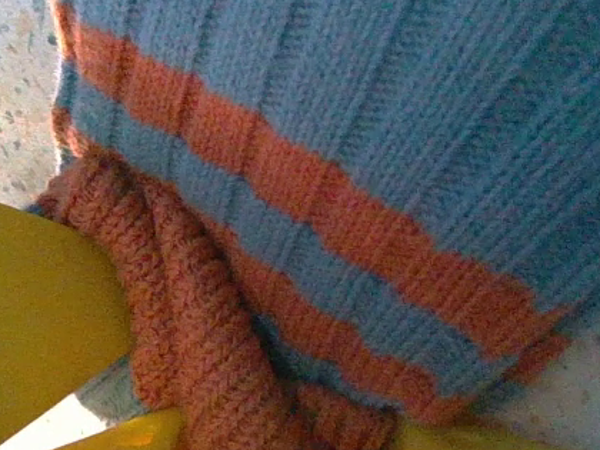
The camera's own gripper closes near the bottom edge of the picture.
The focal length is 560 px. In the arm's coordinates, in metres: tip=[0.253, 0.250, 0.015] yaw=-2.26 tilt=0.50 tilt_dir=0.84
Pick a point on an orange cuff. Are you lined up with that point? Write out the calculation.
Orange cuff: at (220, 353)
Going straight down, the gripper lands at: (300, 436)
Offset right in the picture ≈ -0.008 m
Offset up in the picture ≈ 0.021 m
Picture right, in the arm's axes = (cos(yaw), sin(yaw)) = (cos(-2.26), sin(-2.26)) = (-0.636, -0.772)
Picture up, in the arm's axes = (-sin(yaw), cos(yaw)) = (0.772, -0.636)
Move = offset right × picture right + offset up × picture up = -0.008 × (-0.636, -0.772) + 0.021 × (0.772, -0.636) = (0.021, -0.007) m
Target = tip + move = (0.253, 0.250) + (0.021, -0.007) = (0.274, 0.243) m
Length of the move = √(0.021² + (-0.007)²) = 0.022 m
Lined up (within 0.02 m)? 0.022 ≥ 0.02, so no
